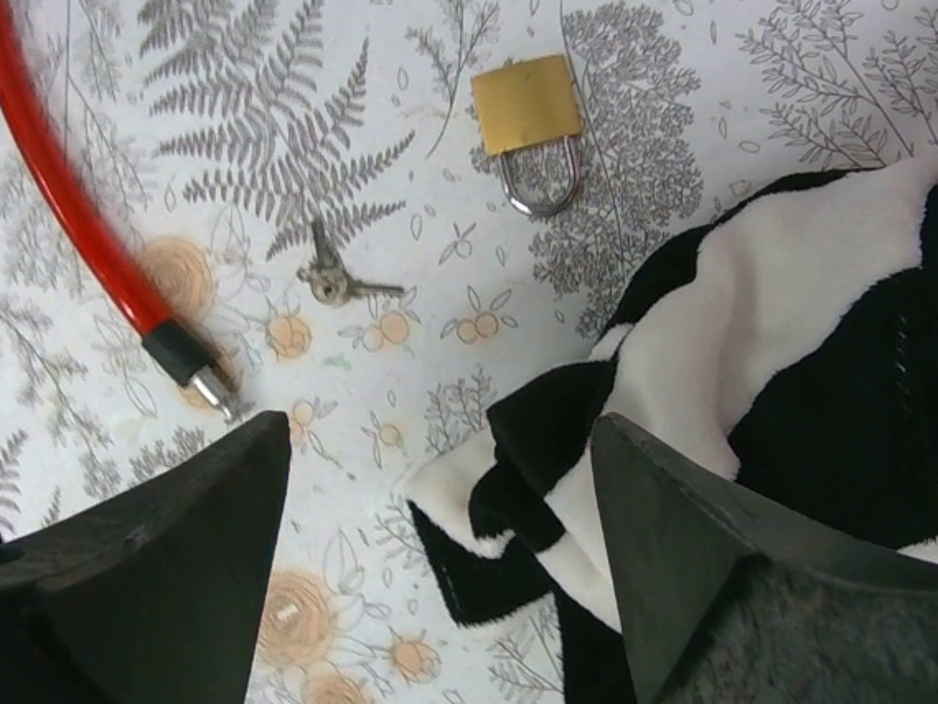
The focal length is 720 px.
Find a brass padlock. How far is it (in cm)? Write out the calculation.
Pixel: (526, 101)
Edge pixels: (517, 62), (550, 215)
Span in pixels = √((550 − 517)² + (215 − 62)²) = 157 px
Real span ≈ 5.9 cm
Distance from the camera = focal length × real span / span in pixels = 720 × 5.9 / 157 = 27.1 cm
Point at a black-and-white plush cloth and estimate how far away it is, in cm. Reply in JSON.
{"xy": [866, 345], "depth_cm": 17.9}
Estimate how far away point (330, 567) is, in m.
0.289
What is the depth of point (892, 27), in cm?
26.2
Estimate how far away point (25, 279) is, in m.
0.306
